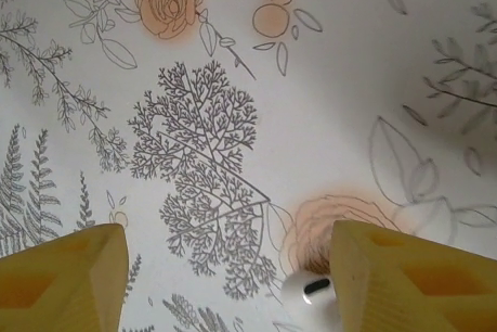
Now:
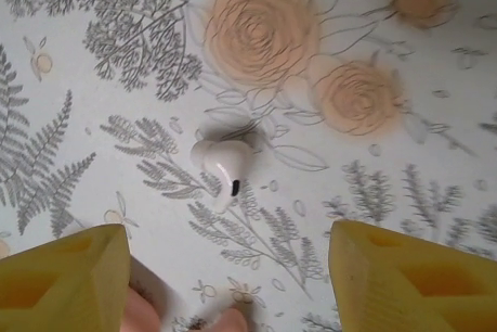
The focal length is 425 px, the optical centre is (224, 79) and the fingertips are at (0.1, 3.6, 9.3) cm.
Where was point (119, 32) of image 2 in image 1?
[196, 211]
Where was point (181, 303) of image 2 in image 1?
out of view
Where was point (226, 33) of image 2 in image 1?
[308, 245]
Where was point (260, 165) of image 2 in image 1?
out of view
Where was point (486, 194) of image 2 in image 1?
out of view
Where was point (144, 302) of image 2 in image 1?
out of view
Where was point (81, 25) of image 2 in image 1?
[160, 194]
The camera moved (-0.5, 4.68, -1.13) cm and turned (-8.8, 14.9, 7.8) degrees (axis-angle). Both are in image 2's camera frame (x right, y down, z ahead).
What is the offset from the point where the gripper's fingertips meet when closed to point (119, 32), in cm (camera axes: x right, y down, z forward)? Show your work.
In image 1: (196, 211)
Lens distortion: small
Without the rotation = (196, 211) rotated by (8.8, -14.9, -7.8) degrees = (98, 157)
Disparity in y = 157 - 32 = 125 px
Pixels from centre = 157 - 79 = 78 px
Depth = (focal length * move down - pixels from centre * move ahead) / disparity = (425 * 4.68 - 78 * (-1.13)) / 125 = (1989 - (-88.14)) / 125 = 2077.14 / 125 = 16.6 cm
Right of the camera = (x - centre x) * depth / focal length = (119 - 224) * 16.6 / 425 = -4.1 cm
Down from the camera = (y - centre y) * depth / focal length = (32 - 79) * 16.6 / 425 = -1.8 cm
From the fingertips = (right, down, depth) - fingertips = (-4.1, -1.8, 16.6) - (0.1, 3.6, 9.3) = (-4.2, -5.4, 7.3) cm
Would the fingertips close on that exact spot? no
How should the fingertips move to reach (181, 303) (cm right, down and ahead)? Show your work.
In image 1: out of view, so can't triangulate
Depth by eye ≈ 18.8 cm
Right of the camera = (x - centre x) * depth / focal length = (181 - 224) * 18.8 / 425 = -1.9 cm
Down from the camera = (y - centre y) * depth / focal length = (303 - 79) * 18.8 / 425 = 9.9 cm
From the fingertips = (right, down, depth) - fingertips = (-1.9, 9.9, 18.8) - (0.1, 3.6, 9.3) = (-2.0, 6.3, 9.5) cm
Would the fingertips close on that exact spot? no
